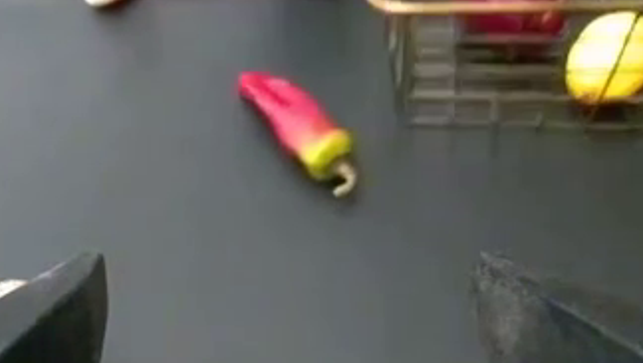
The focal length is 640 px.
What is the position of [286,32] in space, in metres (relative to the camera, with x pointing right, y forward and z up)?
(-0.031, 0.549, 0.127)

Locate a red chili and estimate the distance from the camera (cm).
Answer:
(296, 129), 43.4 cm

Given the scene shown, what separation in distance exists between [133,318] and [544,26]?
350 millimetres

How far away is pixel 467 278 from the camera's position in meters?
0.391

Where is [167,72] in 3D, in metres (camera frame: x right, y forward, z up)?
(-0.130, 0.531, 0.092)

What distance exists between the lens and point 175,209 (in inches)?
17.28

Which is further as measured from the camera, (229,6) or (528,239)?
(229,6)

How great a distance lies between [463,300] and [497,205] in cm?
7.2

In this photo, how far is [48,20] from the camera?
0.595 m

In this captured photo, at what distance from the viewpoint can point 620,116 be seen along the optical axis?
1.514ft

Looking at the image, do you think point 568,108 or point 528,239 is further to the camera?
point 568,108

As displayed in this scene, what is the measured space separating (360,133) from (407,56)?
7.6 cm

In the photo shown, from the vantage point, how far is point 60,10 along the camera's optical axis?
1.987ft

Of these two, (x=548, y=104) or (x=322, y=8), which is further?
(x=322, y=8)

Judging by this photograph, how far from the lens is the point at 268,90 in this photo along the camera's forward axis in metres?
0.461

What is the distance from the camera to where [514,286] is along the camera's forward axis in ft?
0.322

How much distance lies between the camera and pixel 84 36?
573mm

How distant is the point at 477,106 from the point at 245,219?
18.5 centimetres
